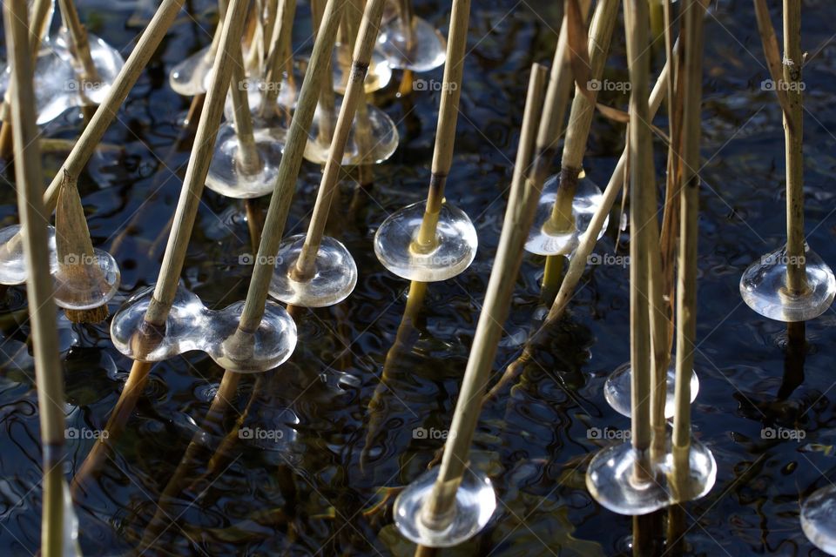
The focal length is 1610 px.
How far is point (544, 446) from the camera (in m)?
0.66
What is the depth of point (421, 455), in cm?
65.9
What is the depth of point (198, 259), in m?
0.75
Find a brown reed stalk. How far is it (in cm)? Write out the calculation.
Location: (489, 318)
Opposite edges: (437, 526), (545, 70)
Size in pixels = √((545 - 437)² + (526 - 70)²) = 469 px
Real size ≈ 14.6 cm
Depth = focal length × real size / size in pixels = 1610 × 14.6 / 469 = 50.1 cm
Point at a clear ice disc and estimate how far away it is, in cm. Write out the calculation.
Location: (434, 259)
Opposite edges: (374, 244), (477, 243)
Size in pixels = √((477 - 374)² + (244 - 243)²) = 103 px
Real size ≈ 4.3 cm
Depth = focal length × real size / size in pixels = 1610 × 4.3 / 103 = 67.2 cm
